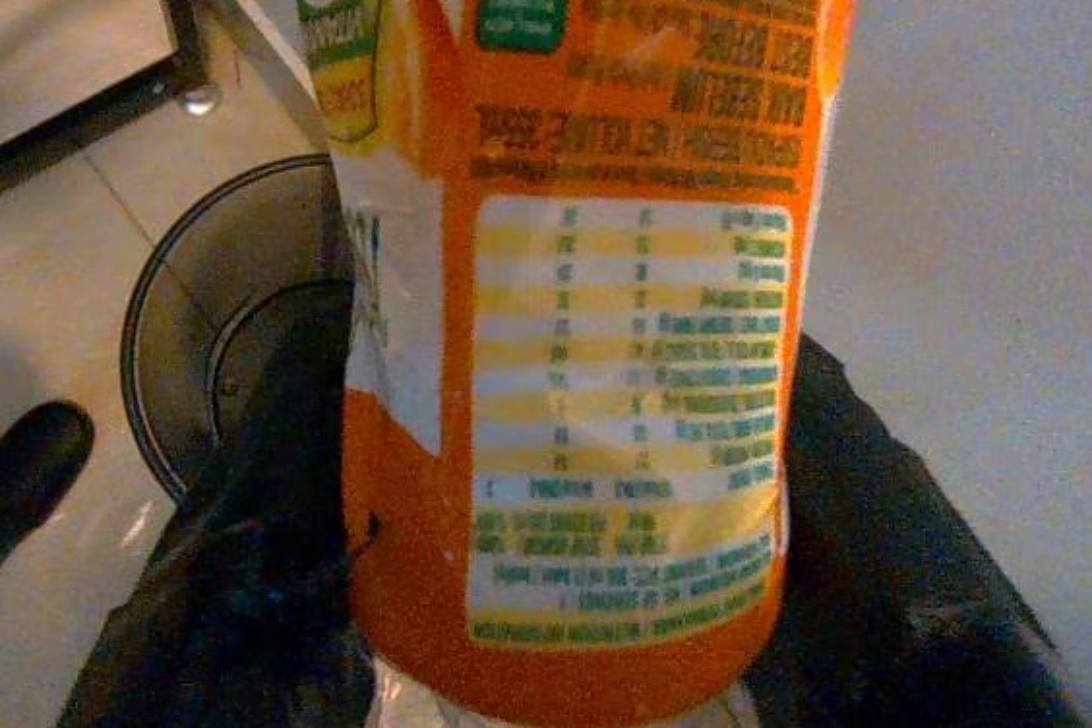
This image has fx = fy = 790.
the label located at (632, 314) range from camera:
0.057 m.
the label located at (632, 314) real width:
0.024 m.
